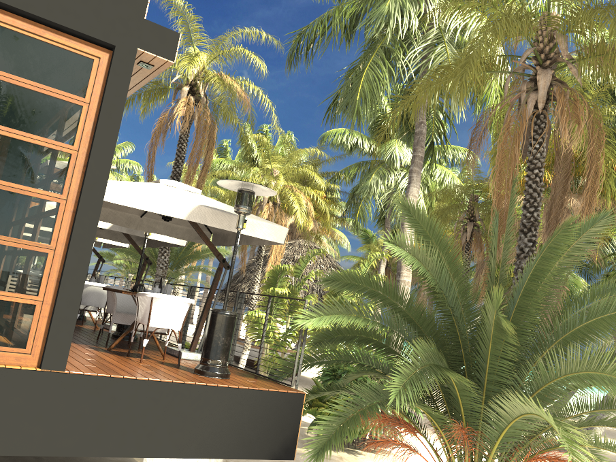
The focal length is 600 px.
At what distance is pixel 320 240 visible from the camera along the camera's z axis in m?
37.0

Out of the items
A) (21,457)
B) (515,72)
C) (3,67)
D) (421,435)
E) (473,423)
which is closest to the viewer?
(3,67)

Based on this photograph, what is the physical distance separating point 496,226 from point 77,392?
5823mm

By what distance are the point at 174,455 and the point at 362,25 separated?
34.7 feet

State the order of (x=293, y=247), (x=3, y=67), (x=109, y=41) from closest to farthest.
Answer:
1. (x=3, y=67)
2. (x=109, y=41)
3. (x=293, y=247)

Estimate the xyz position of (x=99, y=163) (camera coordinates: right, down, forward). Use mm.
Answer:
(-1867, -604, 5438)

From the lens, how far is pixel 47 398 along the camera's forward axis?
5157mm

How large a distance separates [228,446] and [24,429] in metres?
1.91

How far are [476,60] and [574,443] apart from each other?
537cm

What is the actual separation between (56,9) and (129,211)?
4.09m

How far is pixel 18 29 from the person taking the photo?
17.0 ft

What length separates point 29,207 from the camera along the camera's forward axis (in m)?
5.20

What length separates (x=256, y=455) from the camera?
6.21 metres

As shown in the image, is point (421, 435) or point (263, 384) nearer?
point (263, 384)

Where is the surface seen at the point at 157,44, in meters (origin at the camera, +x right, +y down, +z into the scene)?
(-1.43, -1.78, 5.76)

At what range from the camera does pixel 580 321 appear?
22.1 ft

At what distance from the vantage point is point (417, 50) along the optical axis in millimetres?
15028

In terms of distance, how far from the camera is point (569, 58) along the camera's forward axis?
10389 millimetres

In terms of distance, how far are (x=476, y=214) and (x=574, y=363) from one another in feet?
57.0

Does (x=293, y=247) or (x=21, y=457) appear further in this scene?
(x=293, y=247)

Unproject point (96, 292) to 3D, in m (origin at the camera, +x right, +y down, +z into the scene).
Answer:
(-3.40, 1.00, 9.79)

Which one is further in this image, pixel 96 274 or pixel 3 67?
pixel 96 274

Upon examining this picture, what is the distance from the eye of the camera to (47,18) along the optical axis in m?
5.23
